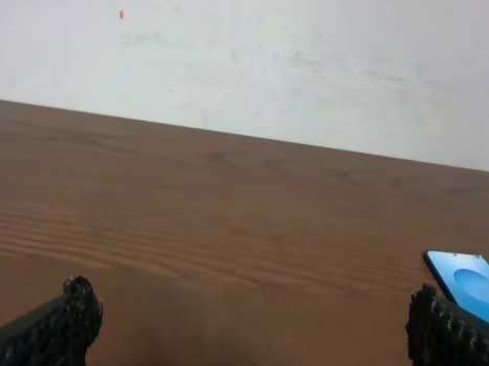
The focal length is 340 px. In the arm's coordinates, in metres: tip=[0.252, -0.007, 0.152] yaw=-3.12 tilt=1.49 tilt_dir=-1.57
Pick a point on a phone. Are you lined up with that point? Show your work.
Phone: pixel (472, 284)
Where the gripper would land if lowered vertically: below the image
Offset right in the image ~ 0.260 m
Offset up in the image ~ 0.192 m
Image right, in the arm's axes = (cos(yaw), sin(yaw)) = (cos(-3.12), sin(-3.12)) = (-1.000, -0.022)
Image up, in the arm's axes = (-sin(yaw), cos(yaw)) = (0.022, -1.000)
Move = offset right * image right + offset up * image up = 0.260 * (-1.000, -0.022) + 0.192 * (0.022, -1.000) = (-0.256, -0.198) m
Goal = tip + move = (0.252, -0.007) + (-0.256, -0.198) = (-0.004, -0.205) m
Distance to move = sqrt((-0.256)**2 + (-0.198)**2) = 0.324 m
Lined up (within 0.02 m)? 0.324 >= 0.02, so no
